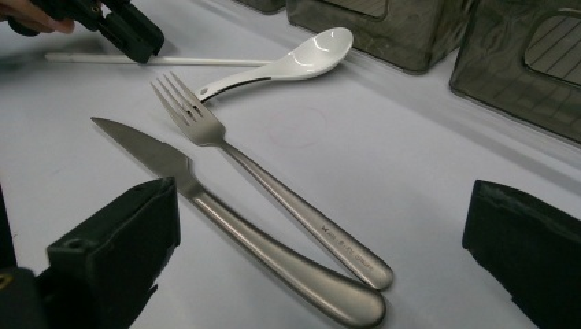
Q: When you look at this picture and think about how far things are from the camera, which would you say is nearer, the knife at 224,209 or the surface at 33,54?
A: I'd say the knife at 224,209.
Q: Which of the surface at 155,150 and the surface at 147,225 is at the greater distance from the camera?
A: Probably the surface at 155,150.
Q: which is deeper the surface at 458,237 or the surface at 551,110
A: Looks like the surface at 551,110.
